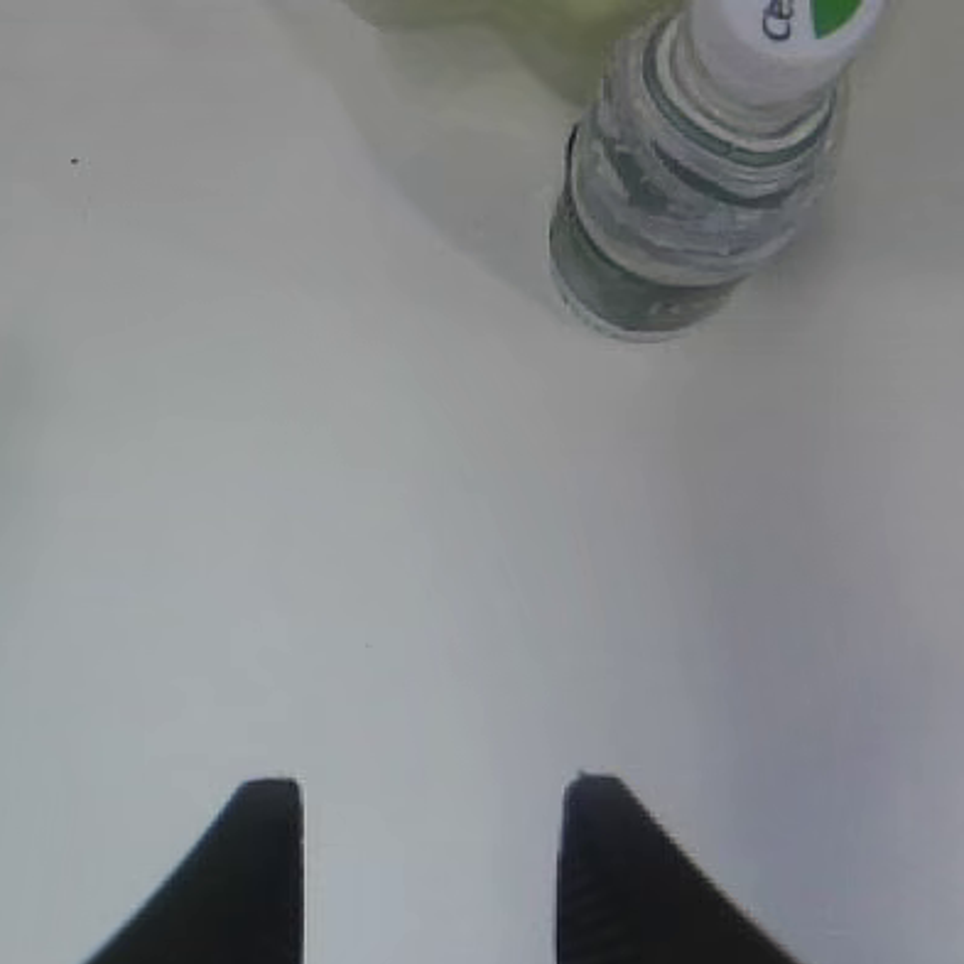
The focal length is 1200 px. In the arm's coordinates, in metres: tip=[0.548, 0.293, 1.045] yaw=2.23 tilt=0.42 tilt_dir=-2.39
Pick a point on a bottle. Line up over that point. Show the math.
Bottle: at (707, 141)
Where the gripper would land: (449, 696)
Gap right in the image ~ 0.052 m
Gap up in the image ~ 0.126 m
Image right, in the arm's axes = (cos(yaw), sin(yaw)) = (cos(2.23), sin(2.23)) = (-0.612, 0.790)
Image up, in the arm's axes = (-sin(yaw), cos(yaw)) = (-0.790, -0.612)
Move = gap right * image right + gap up * image up = 0.052 * (-0.612, 0.790) + 0.126 * (-0.790, -0.612) = (-0.131, -0.036) m
New position = tip + move = (0.548, 0.293) + (-0.131, -0.036) = (0.417, 0.257) m
Length of the move = sqrt((-0.131)**2 + (-0.036)**2) = 0.136 m
Lined up already (within 0.02 m)? 0.136 >= 0.02, so no
